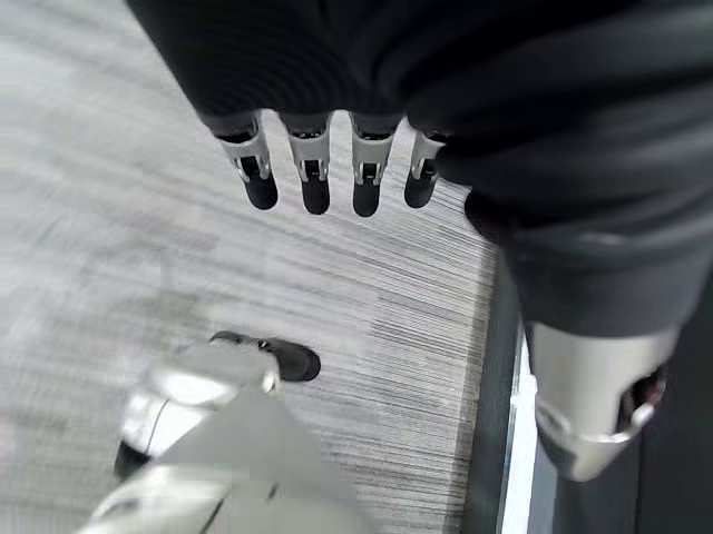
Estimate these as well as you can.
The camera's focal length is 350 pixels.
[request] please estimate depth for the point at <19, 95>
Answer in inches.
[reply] approx. 19.8 in
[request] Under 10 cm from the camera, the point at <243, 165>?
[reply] no
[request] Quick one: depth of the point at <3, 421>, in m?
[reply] approx. 0.451 m
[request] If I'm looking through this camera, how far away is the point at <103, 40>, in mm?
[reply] approx. 559 mm
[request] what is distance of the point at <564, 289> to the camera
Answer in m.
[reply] approx. 0.060 m
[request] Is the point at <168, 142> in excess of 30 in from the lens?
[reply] no
